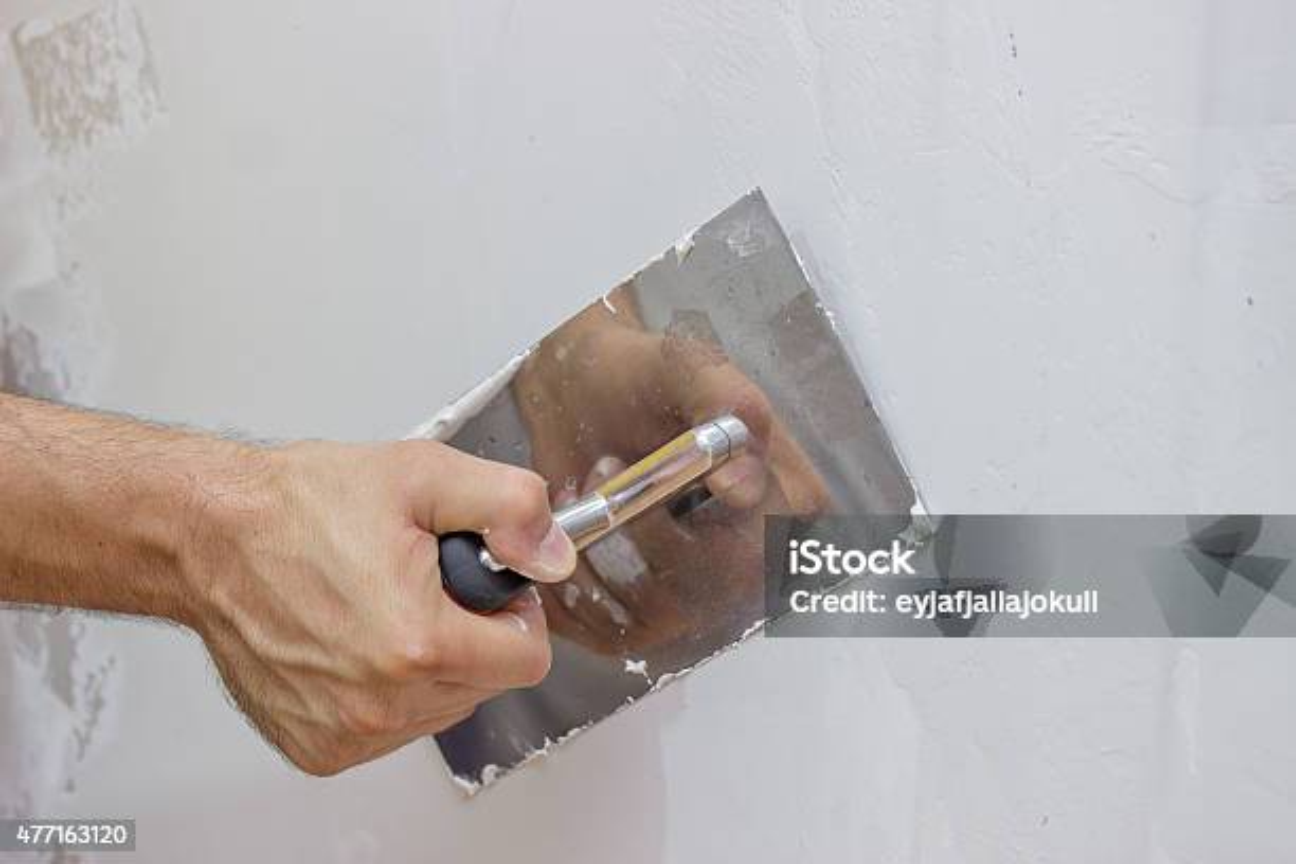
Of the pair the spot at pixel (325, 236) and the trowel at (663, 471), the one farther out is the spot at pixel (325, 236).
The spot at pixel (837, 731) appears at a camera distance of seventy centimetres.
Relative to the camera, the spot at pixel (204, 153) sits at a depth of ninety centimetres.
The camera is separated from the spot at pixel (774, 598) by seventy-one centimetres.
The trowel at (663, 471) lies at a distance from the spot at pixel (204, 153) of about thirty-one centimetres.
